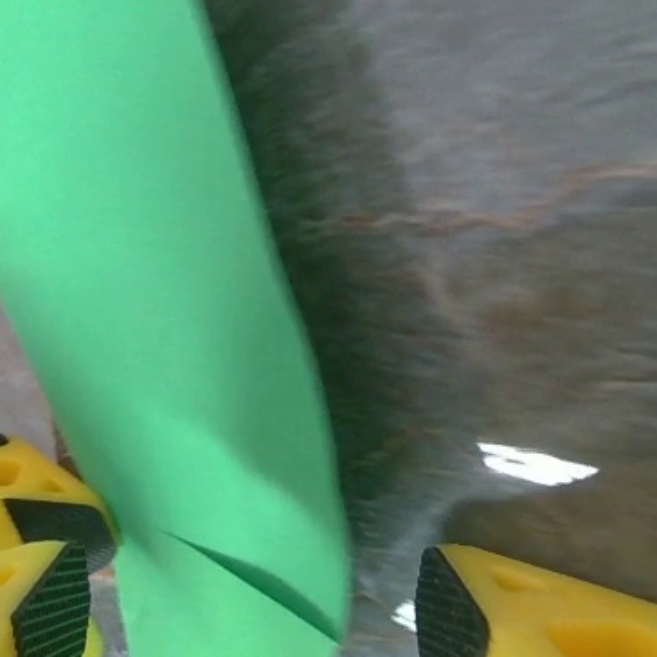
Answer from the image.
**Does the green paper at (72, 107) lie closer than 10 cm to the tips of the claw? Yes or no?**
Yes.

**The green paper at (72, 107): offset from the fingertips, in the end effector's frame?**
Left: 2.7 cm, up: 5.4 cm, forward: 3.8 cm.

